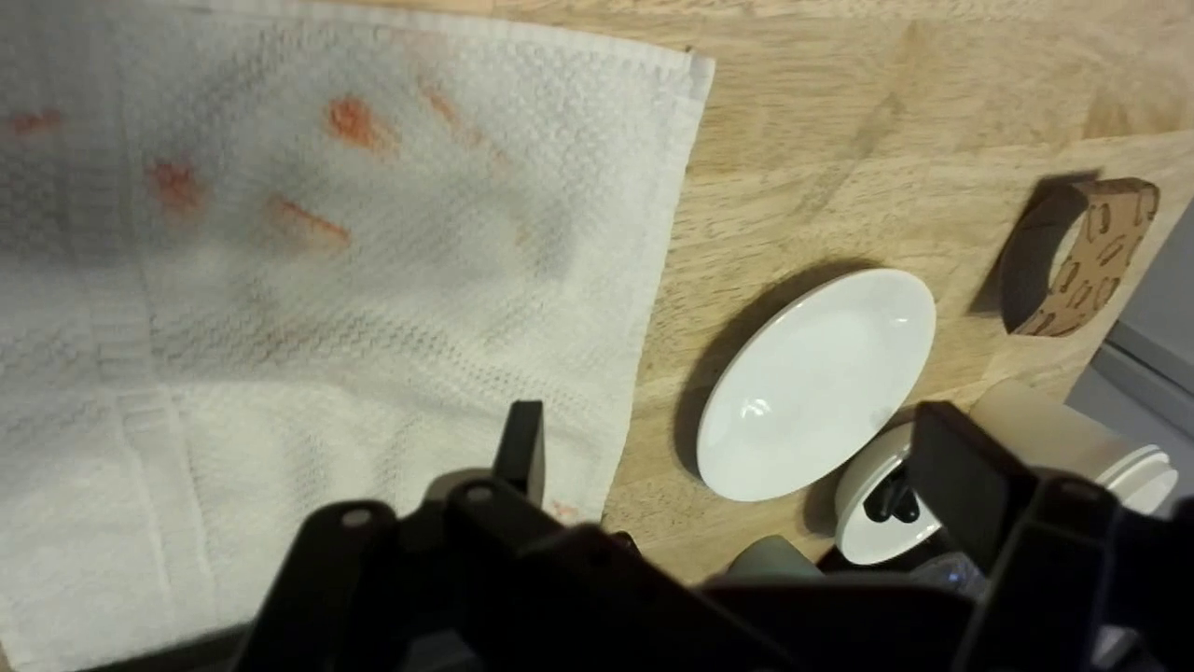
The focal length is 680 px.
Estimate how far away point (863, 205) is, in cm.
35.6
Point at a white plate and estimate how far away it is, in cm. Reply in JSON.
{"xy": [818, 379], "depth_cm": 41.7}
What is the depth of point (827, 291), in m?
0.359
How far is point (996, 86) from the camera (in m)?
0.349
